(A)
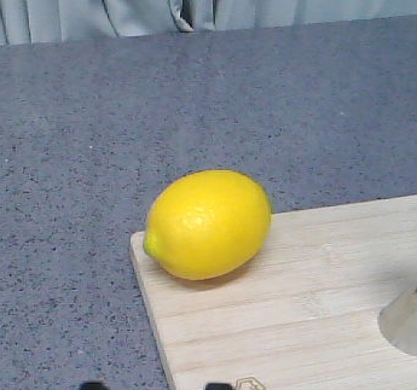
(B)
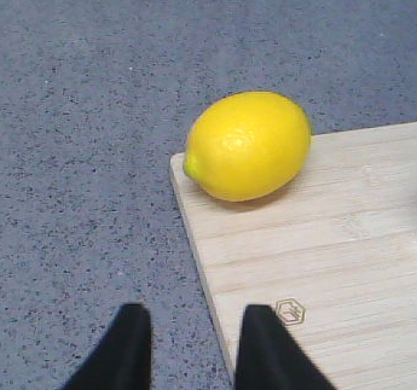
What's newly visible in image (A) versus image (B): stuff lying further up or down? up
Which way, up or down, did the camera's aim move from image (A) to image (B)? down
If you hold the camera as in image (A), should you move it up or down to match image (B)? down
